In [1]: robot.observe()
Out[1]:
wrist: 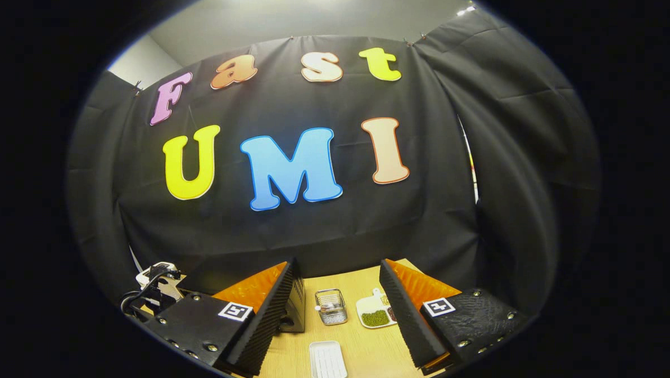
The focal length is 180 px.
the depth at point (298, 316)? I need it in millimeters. 345
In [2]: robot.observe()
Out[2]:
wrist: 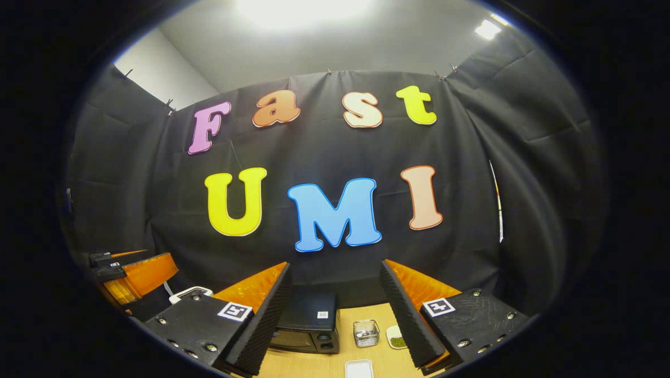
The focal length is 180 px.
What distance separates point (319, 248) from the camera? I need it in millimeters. 679
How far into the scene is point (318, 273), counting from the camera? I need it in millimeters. 660
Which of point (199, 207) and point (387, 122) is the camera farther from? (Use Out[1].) point (387, 122)
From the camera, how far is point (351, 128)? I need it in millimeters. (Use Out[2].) 758
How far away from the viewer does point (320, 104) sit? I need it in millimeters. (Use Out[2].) 781
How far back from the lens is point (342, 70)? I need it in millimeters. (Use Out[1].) 655
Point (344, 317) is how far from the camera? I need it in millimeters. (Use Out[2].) 562
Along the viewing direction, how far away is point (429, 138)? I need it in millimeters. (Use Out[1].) 704
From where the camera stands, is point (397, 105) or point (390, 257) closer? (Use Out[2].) point (390, 257)
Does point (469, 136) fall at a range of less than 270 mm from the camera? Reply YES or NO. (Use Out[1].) NO
